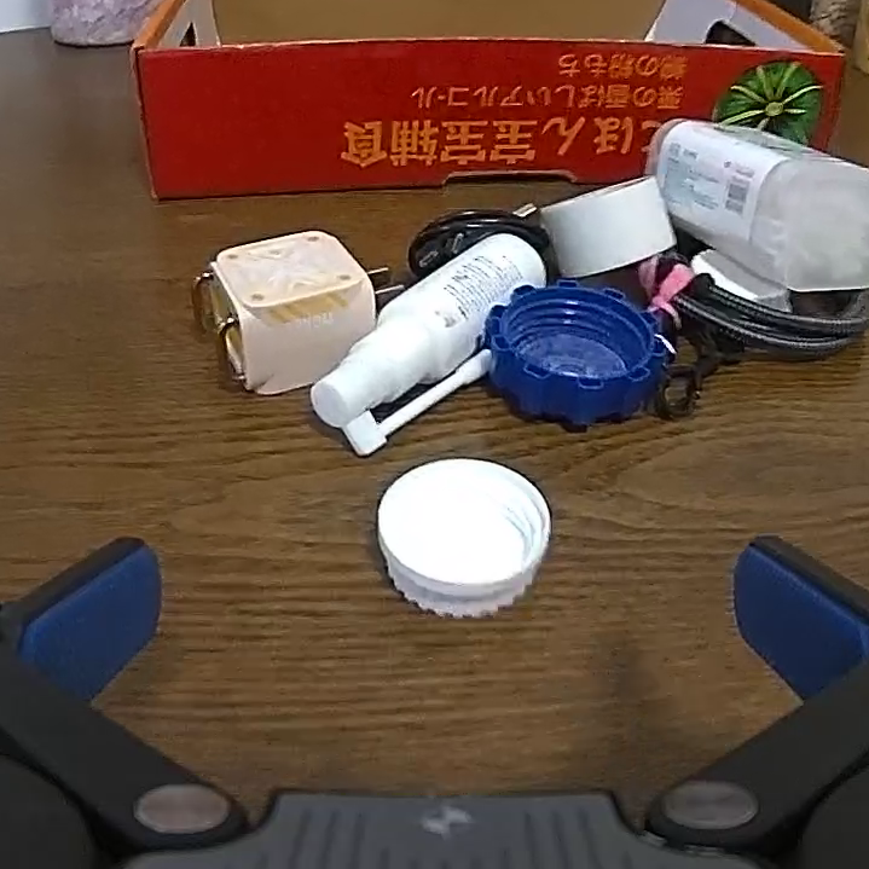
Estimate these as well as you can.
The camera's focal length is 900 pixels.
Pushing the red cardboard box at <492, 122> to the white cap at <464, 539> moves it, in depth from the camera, closer
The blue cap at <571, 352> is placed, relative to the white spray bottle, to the right in this shot.
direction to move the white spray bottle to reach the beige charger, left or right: left
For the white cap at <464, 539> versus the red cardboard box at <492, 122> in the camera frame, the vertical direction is down.
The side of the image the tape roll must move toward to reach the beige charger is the left.
